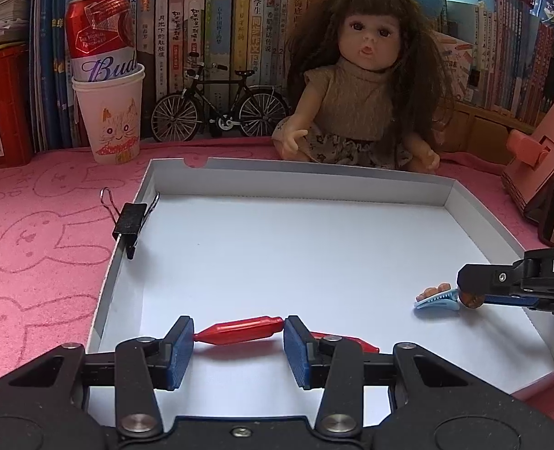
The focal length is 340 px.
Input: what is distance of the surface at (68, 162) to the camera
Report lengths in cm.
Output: about 33.1cm
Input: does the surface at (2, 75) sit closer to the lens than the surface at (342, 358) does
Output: no
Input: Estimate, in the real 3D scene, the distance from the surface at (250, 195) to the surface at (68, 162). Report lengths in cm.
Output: about 21.9cm
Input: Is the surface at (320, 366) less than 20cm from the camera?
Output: yes
